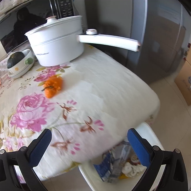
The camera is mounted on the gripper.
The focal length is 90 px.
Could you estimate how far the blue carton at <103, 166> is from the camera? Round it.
About 23 cm

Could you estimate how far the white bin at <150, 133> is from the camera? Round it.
About 21 cm

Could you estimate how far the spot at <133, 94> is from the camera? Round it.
About 23 cm

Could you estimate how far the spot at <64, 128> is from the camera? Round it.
About 18 cm

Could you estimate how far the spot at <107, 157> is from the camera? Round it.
About 26 cm

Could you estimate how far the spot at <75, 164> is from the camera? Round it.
About 13 cm

